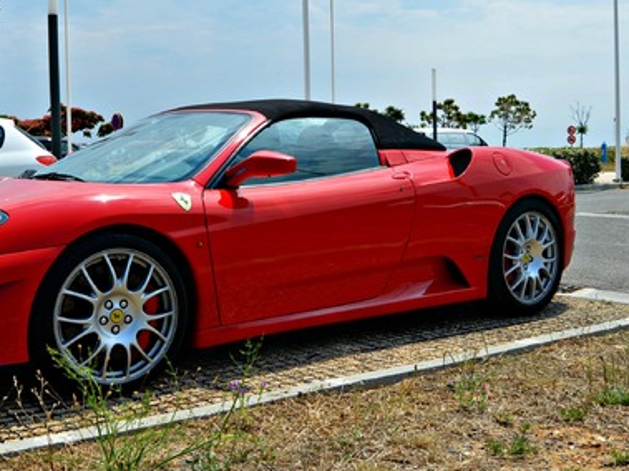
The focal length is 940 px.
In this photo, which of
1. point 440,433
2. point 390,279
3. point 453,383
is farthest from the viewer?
point 390,279

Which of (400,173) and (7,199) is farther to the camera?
(400,173)

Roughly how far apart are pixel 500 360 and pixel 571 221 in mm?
1827

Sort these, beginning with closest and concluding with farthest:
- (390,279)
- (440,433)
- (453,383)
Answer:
(440,433), (453,383), (390,279)

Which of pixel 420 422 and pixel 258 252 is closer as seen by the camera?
pixel 420 422

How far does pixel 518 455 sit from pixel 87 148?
299 cm

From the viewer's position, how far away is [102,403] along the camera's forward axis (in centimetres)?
336

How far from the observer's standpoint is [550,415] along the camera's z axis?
3712 millimetres

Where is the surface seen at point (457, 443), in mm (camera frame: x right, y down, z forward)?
(491, 722, 3354)

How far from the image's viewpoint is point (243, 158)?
4.60m

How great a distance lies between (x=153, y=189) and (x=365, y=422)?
4.77 feet

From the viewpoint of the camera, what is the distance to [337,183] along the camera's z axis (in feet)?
16.0

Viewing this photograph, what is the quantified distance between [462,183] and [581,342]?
3.51 feet

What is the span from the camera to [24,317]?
12.2 ft

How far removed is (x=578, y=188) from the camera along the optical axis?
1000 inches

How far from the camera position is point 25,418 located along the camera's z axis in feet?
12.1

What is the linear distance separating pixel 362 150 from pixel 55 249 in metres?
2.00

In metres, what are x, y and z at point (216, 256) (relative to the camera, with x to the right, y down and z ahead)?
(-0.44, 0.09, 4.26)

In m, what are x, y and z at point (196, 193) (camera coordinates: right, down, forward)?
(-0.54, -0.19, 4.31)

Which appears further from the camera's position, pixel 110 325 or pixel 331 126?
pixel 331 126

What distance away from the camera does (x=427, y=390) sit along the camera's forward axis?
406 centimetres

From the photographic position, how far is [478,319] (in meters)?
5.80

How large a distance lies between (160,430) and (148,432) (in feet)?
0.15
